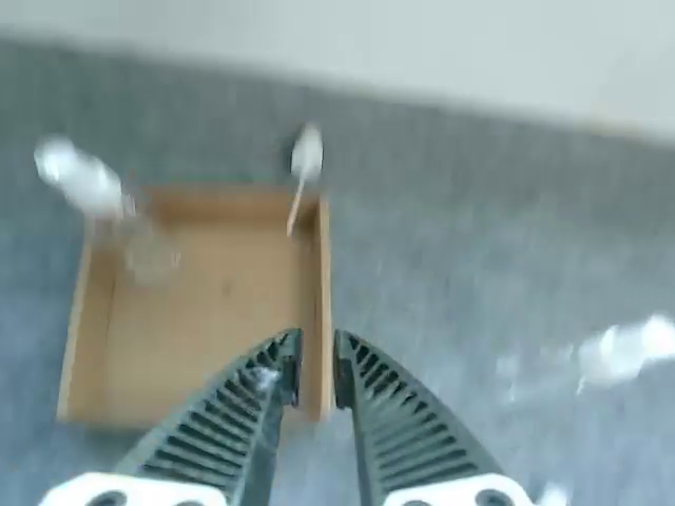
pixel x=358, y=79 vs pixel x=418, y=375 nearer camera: pixel x=418, y=375
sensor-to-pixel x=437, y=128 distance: 42 cm
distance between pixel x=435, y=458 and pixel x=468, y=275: 29 cm
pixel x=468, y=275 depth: 37 cm
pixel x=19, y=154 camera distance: 37 cm
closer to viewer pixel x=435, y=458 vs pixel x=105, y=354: pixel x=435, y=458
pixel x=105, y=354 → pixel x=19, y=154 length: 18 cm
